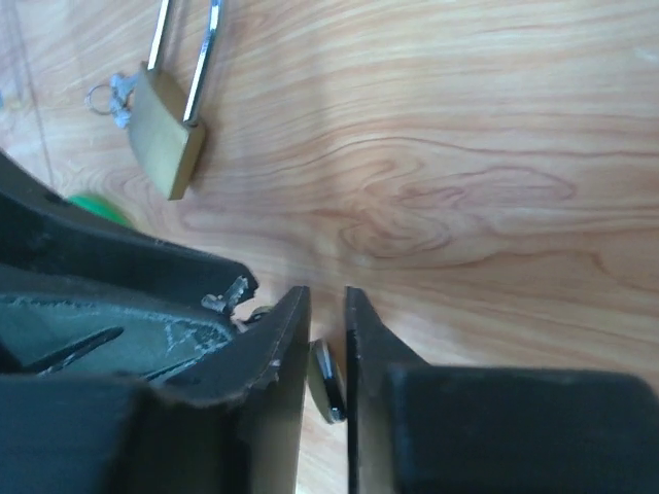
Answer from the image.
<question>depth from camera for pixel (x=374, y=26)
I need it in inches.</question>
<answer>Somewhere near 5.4 in.</answer>
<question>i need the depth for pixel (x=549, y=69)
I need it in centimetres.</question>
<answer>The depth is 10.4 cm.</answer>
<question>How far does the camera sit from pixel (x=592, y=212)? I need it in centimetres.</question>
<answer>10.4 cm from the camera.</answer>
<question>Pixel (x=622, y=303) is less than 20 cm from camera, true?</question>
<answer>Yes.</answer>
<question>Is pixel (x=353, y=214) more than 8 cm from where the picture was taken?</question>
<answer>Yes.</answer>
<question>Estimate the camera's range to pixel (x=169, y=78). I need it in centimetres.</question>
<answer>The depth is 22.2 cm.</answer>
